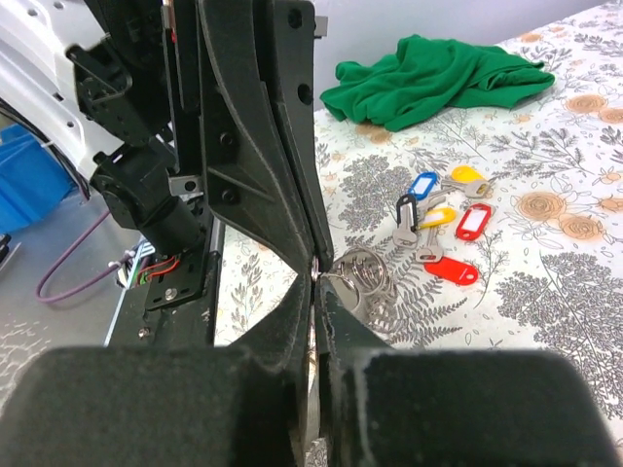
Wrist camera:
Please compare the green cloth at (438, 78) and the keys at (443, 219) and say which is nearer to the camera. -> The keys
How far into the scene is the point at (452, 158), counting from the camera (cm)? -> 44.7 centimeters
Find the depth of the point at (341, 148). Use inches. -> 21.4 inches
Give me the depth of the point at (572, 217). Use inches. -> 13.1 inches
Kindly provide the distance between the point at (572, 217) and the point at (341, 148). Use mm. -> 304 millimeters
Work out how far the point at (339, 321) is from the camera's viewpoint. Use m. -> 0.097 meters
